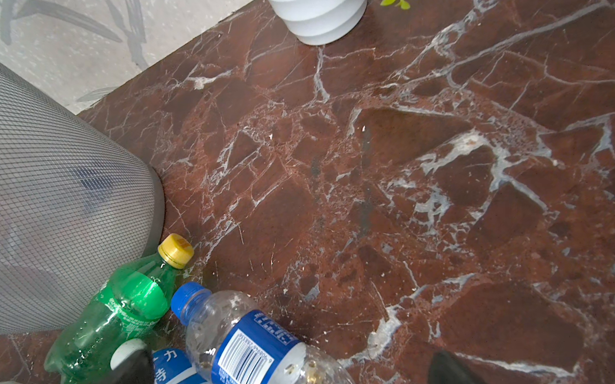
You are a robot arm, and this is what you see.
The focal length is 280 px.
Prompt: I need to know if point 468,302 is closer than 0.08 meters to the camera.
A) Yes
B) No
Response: B)

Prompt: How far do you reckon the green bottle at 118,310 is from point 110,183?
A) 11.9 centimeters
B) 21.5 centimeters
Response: A)

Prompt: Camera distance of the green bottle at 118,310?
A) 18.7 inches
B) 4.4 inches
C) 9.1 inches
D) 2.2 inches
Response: C)

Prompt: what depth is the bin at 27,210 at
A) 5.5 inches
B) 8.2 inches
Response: B)

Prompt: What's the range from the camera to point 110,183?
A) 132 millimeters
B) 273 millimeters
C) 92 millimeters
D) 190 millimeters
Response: B)

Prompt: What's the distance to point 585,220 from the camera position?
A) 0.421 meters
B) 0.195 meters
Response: B)

